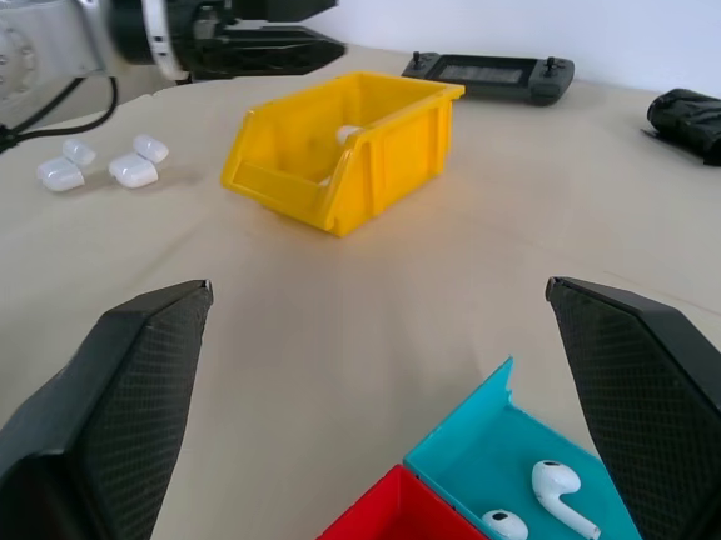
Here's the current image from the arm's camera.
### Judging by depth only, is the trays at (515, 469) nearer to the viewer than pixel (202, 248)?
yes

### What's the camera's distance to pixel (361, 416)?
9.5 inches

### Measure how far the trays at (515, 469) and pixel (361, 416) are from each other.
2.9 inches

